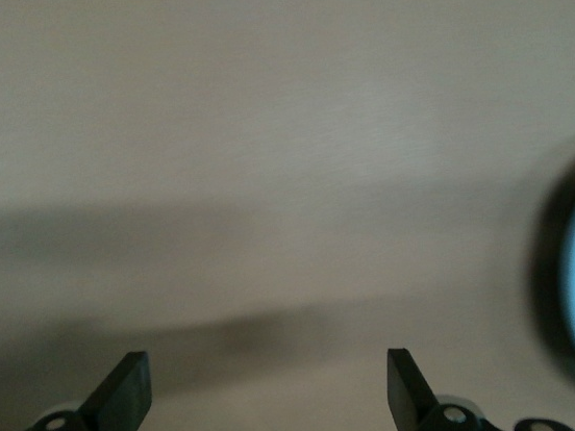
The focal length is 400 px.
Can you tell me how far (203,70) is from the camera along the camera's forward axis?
21.7 centimetres

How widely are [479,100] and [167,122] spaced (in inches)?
7.32

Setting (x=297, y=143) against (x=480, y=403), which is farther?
(x=480, y=403)

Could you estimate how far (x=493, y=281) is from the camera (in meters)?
0.25

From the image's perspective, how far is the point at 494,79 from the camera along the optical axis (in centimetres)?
24.4

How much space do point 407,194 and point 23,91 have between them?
8.48 inches

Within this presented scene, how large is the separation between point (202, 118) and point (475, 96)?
16.5cm

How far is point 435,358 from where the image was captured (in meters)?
0.25

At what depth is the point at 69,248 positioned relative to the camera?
0.700ft

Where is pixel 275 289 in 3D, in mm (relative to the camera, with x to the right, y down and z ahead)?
(-7, 43, 232)

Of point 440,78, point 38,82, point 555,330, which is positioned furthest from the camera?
point 555,330

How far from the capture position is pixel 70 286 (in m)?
0.21

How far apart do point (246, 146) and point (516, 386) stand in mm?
232

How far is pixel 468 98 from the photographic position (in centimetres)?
24.2

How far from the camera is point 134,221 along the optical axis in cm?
21.8

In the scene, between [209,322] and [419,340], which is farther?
[419,340]

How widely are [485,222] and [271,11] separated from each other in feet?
0.59

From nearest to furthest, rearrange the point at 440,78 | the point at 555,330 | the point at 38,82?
the point at 38,82 → the point at 440,78 → the point at 555,330

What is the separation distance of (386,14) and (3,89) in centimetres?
21.0

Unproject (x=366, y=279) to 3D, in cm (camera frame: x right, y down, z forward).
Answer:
(4.7, 3.8, 24.0)

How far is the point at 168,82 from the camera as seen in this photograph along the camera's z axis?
21.5 centimetres

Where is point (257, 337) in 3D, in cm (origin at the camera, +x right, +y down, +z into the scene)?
(-1.7, 7.0, 23.2)

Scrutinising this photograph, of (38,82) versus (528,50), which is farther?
(528,50)
